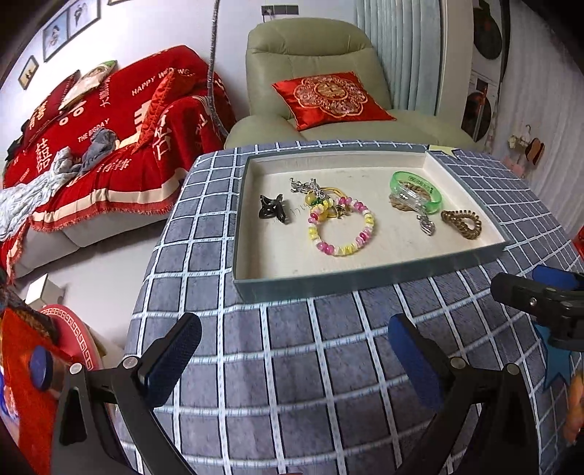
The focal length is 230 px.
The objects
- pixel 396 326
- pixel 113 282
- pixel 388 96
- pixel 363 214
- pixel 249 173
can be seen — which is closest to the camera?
pixel 396 326

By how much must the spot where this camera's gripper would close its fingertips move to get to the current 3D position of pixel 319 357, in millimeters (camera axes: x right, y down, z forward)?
(18, 43, 20)

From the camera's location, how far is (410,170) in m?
0.32

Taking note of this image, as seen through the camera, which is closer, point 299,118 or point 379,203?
point 379,203

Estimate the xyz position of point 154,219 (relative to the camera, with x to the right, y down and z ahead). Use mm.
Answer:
(-643, -142, 883)

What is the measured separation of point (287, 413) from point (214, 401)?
0.178ft

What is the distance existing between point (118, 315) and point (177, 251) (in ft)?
3.02

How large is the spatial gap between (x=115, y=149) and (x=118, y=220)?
0.49 m

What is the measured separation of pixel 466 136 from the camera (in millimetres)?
632

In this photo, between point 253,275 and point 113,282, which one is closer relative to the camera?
point 253,275

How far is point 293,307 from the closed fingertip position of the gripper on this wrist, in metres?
0.05

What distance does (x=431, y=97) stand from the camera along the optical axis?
32.71 inches

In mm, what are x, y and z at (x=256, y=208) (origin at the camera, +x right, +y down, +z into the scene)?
(-45, -50, 262)

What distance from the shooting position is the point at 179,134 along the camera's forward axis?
0.64 metres

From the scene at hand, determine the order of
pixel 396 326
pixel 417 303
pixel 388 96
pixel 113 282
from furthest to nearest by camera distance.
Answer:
pixel 388 96
pixel 113 282
pixel 417 303
pixel 396 326

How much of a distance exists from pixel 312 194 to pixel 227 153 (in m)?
0.23

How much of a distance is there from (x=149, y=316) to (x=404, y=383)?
22.3 centimetres

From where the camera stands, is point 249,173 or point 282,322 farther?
point 249,173

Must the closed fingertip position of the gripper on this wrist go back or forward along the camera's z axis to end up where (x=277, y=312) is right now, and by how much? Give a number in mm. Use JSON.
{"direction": "forward", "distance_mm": 46}

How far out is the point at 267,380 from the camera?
0.14 metres

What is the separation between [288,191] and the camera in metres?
0.28

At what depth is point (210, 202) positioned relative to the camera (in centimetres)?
27.6

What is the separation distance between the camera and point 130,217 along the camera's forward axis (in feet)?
2.71

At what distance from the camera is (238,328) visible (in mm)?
169

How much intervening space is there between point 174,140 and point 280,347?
79.1 cm

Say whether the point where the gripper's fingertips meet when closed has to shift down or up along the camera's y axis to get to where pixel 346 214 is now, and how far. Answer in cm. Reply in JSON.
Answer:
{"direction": "up", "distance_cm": 7.4}

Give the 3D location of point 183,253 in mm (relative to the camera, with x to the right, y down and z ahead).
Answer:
(-118, 3, 220)
